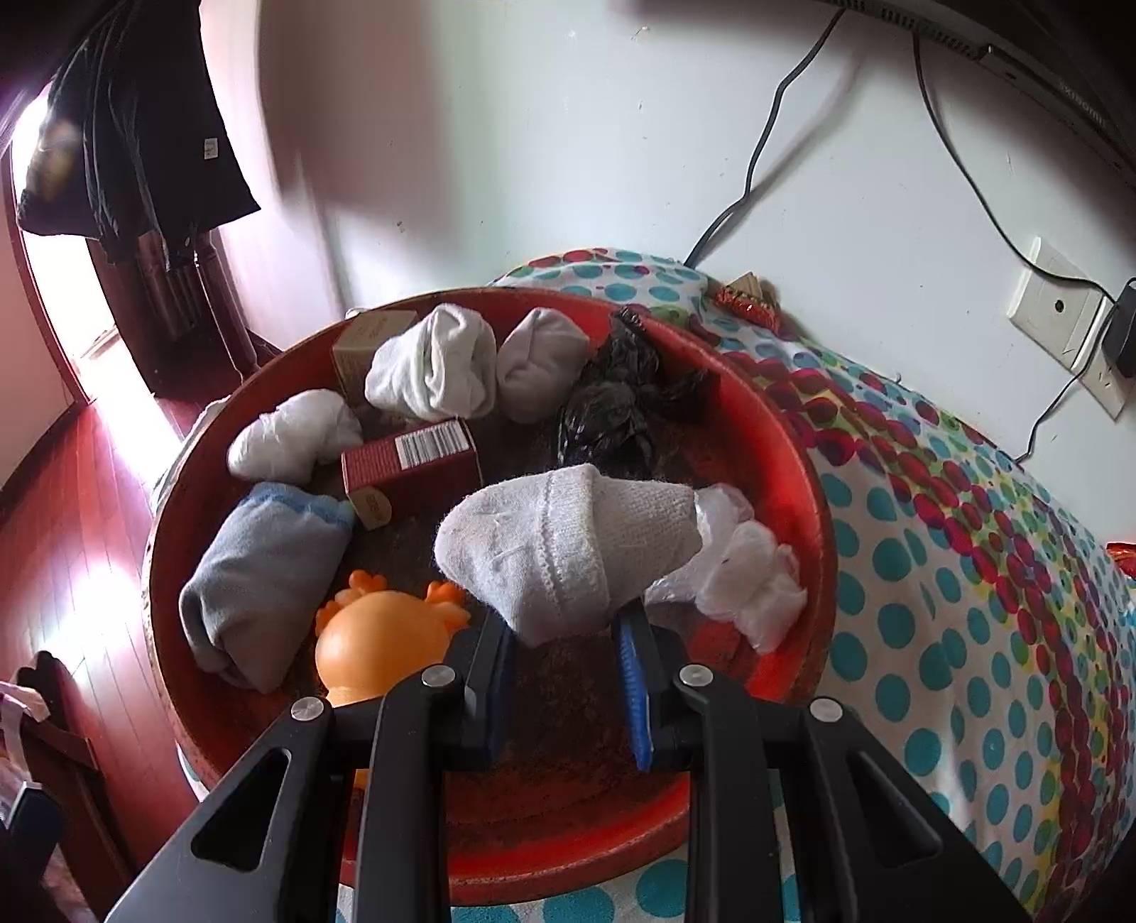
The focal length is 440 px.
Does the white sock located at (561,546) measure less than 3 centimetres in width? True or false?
false
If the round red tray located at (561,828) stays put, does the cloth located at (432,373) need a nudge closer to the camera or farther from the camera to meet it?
closer
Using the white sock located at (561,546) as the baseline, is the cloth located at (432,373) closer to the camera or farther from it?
farther
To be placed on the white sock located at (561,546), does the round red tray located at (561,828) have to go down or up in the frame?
up
